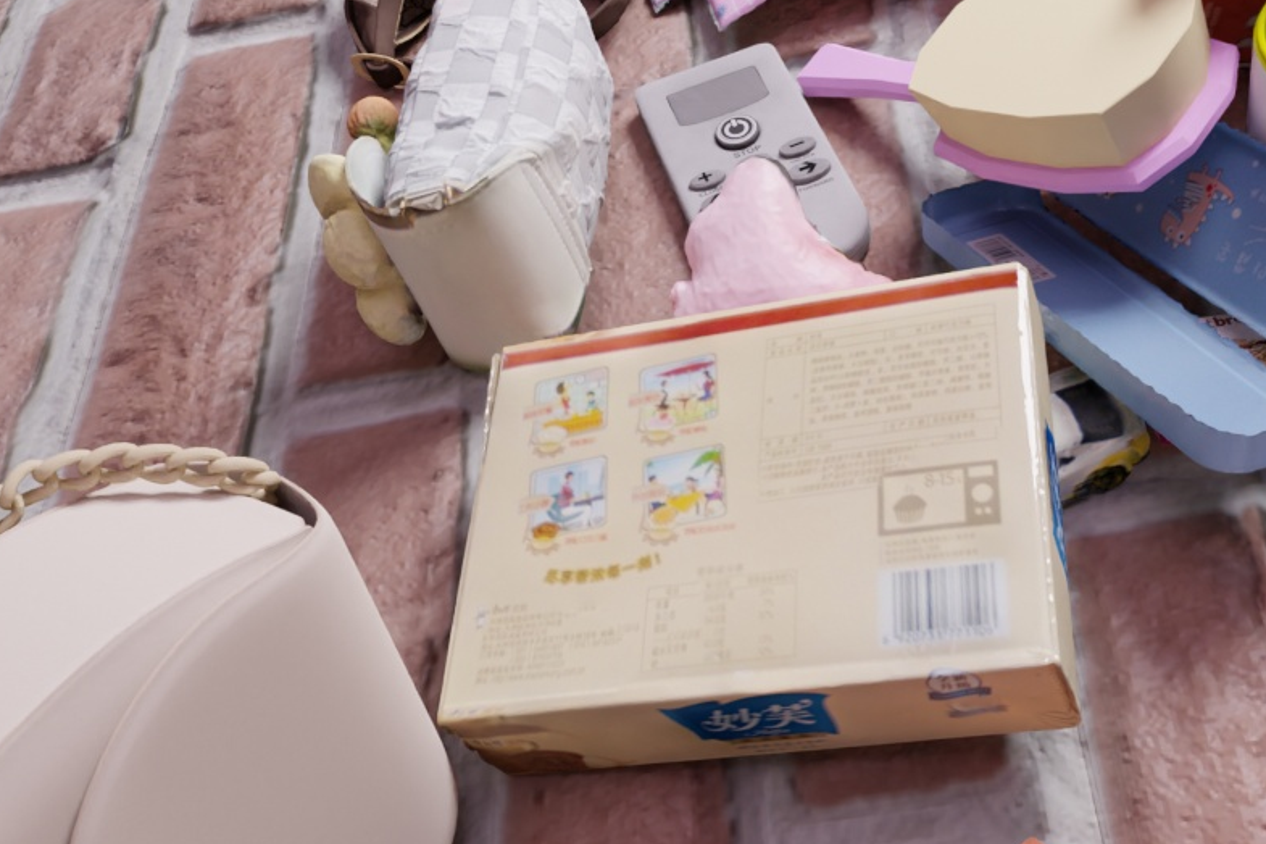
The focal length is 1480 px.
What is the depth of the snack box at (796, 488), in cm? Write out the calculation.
Edges: (460, 568), (1067, 568)
True size ≈ 21.3 cm
Size in the image = 1067 − 460 = 607 px
Distance = focal length × true size ÷ size in the image = 1480 × 21.3 ÷ 607 = 51.9 cm
